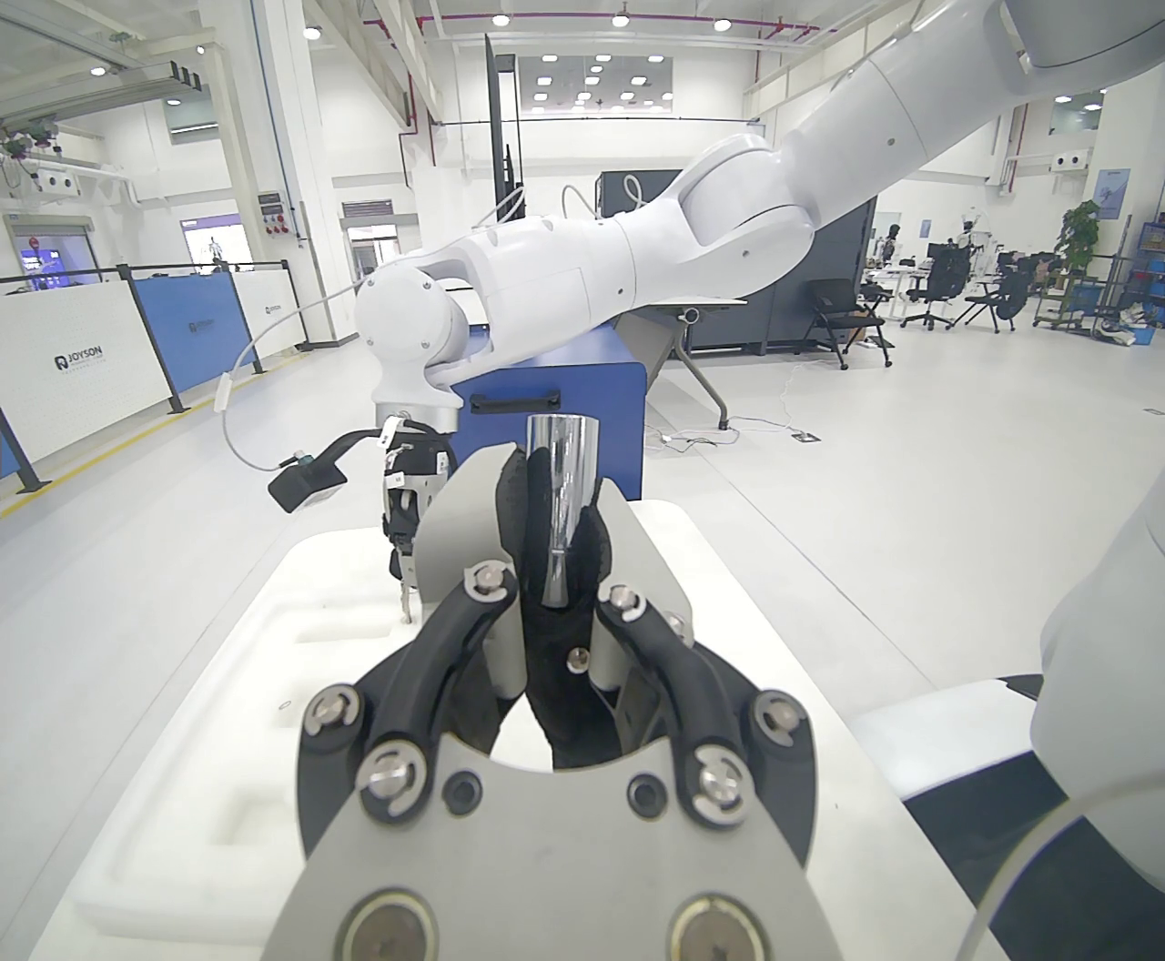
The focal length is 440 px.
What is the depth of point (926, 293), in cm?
479.1
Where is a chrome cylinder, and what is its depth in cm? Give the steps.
Location: (565, 453)
Endpoints: (556, 608), (563, 414)
Size in pixels = √((563 - 556)² + (608 - 414)²) = 194 px
Physical size ≈ 5.4 cm
Depth = focal length · physical size / size in pixels = 440 · 5.4 / 194 = 12.2 cm
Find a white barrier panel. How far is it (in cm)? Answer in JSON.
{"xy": [84, 362], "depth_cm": 277.9}
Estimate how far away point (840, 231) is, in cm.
374.5
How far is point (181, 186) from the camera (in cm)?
465.0
